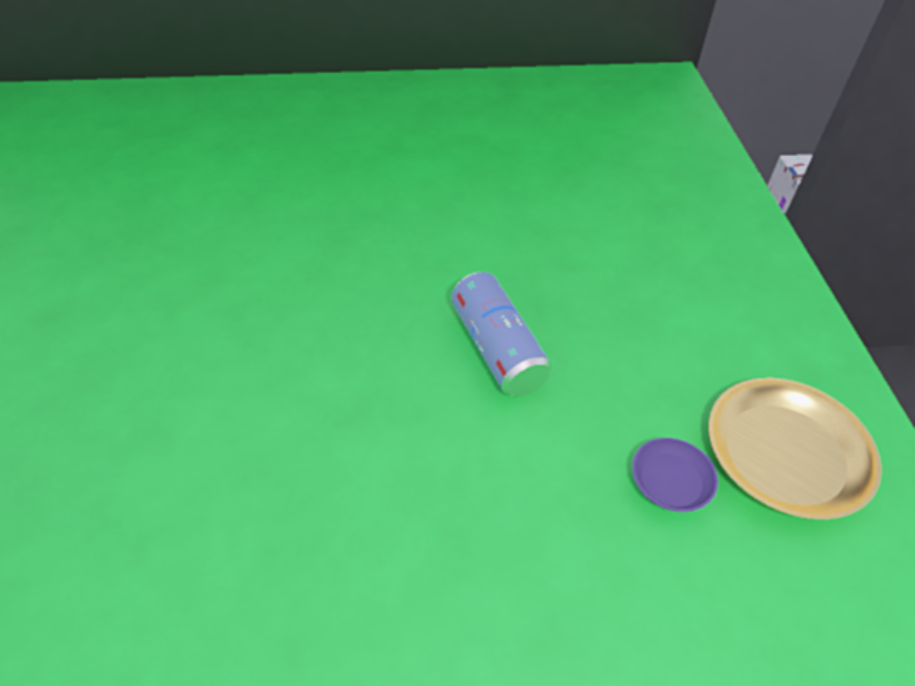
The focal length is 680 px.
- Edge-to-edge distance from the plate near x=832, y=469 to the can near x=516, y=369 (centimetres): 15
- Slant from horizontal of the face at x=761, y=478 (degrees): 0
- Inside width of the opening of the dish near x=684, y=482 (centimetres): 7
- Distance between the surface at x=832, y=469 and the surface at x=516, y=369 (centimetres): 30
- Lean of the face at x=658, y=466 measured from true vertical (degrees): 90
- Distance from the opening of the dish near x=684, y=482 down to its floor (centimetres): 1
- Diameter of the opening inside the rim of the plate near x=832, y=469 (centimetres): 14
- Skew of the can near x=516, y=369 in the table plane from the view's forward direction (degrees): 23
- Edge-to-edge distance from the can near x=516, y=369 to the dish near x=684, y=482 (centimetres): 11
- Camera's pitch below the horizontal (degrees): 49
